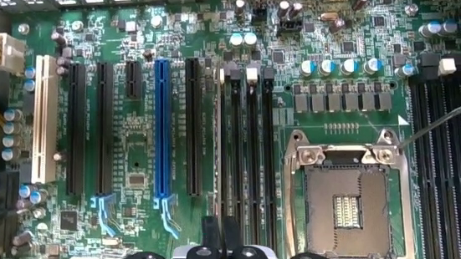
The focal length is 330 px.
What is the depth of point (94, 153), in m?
0.226
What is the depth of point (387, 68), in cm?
21.4
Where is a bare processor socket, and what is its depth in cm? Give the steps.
Position in the image: (347, 211)
Edge pixels: (285, 198), (410, 196)
Apparent size = √((410 - 285)² + (198 - 196)²) = 125 px
Real size ≈ 7.7 cm
Depth = focal length · real size / apparent size = 330 · 7.7 / 125 = 20.3 cm
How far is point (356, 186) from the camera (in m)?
0.206
